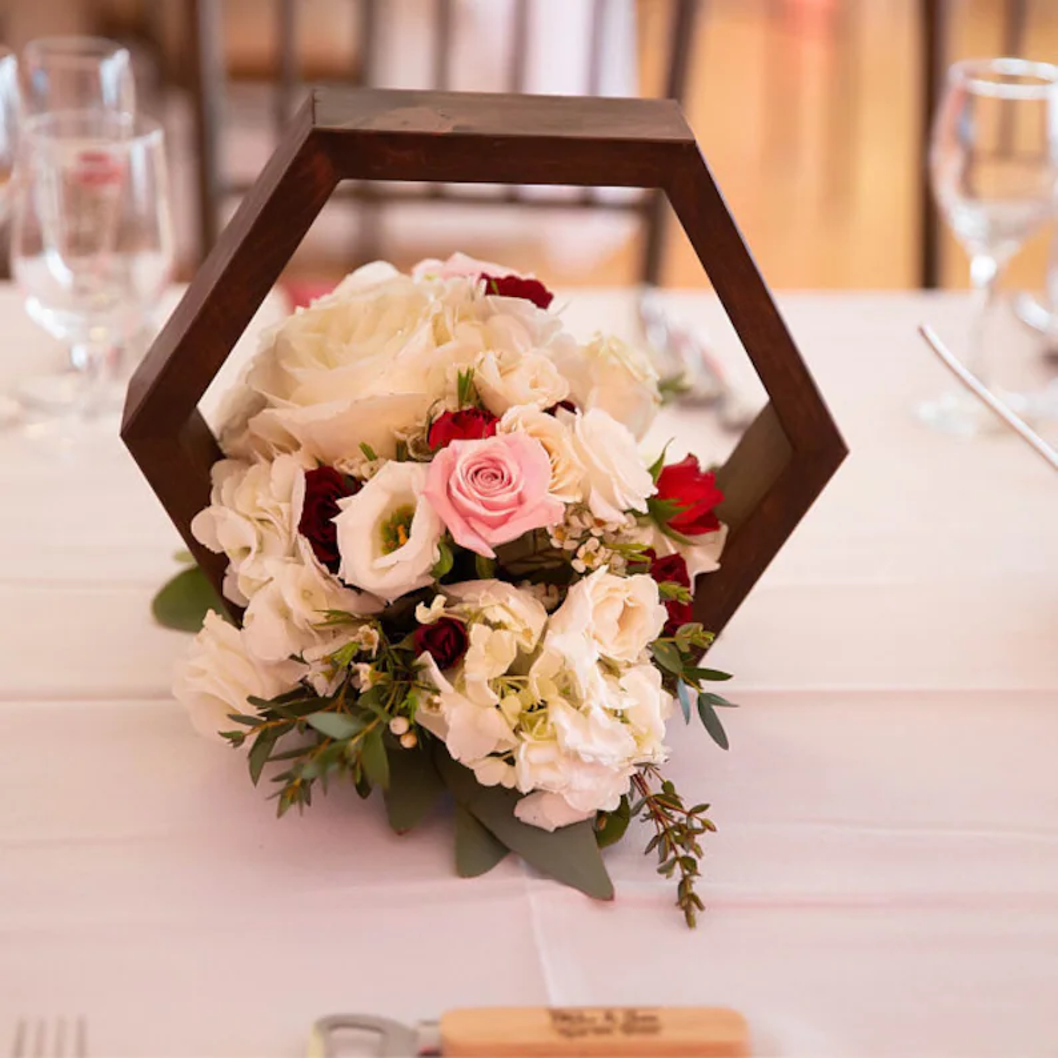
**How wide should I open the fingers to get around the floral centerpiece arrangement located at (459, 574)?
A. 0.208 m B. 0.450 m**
A. 0.208 m

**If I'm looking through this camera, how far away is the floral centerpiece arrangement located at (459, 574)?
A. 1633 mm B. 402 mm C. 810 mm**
C. 810 mm

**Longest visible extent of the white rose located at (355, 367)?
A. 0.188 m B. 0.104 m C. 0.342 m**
B. 0.104 m

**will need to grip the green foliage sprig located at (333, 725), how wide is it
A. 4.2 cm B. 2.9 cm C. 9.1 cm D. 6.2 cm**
A. 4.2 cm

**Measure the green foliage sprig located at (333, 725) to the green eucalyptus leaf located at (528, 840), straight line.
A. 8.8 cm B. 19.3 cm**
A. 8.8 cm

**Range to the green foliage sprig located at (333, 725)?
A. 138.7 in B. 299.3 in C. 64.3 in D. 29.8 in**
D. 29.8 in

